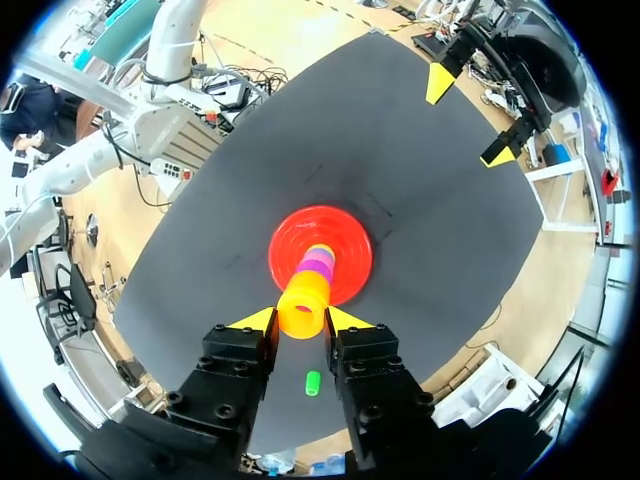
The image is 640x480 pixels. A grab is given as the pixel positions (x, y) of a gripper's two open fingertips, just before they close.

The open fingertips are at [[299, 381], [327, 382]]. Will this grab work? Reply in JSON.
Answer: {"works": true}

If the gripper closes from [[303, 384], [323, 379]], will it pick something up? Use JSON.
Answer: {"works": true}

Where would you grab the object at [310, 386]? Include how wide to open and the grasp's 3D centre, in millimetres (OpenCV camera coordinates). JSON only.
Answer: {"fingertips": [[302, 380], [324, 383]], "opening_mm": 45, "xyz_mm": [11, 292, 342]}

